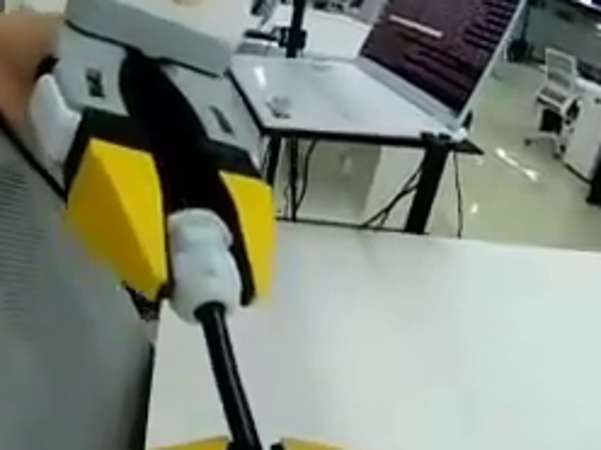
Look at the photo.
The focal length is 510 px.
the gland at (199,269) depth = 13.4 centimeters
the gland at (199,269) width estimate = 1.8 centimeters
